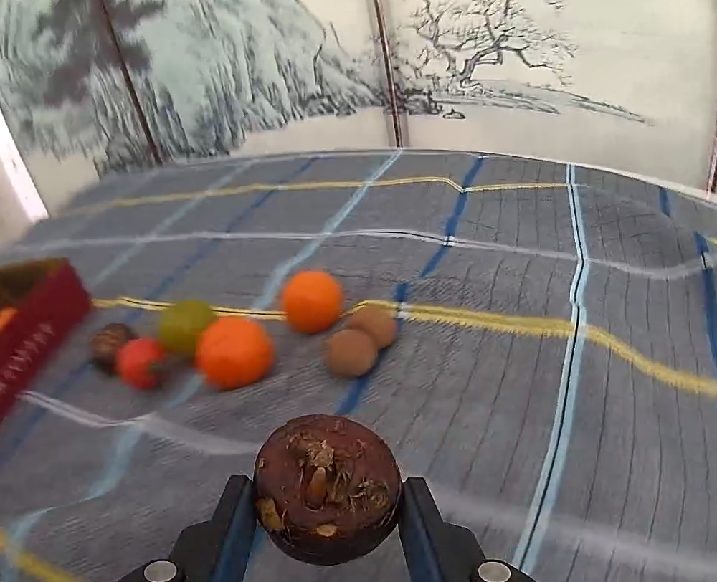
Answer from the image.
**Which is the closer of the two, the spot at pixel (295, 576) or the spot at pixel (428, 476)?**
spot at pixel (295, 576)

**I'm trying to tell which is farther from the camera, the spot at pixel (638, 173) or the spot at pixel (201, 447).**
spot at pixel (638, 173)

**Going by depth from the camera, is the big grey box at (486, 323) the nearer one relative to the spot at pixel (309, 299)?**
Can't see any big grey box.

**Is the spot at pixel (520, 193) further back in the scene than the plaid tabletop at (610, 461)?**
Yep.

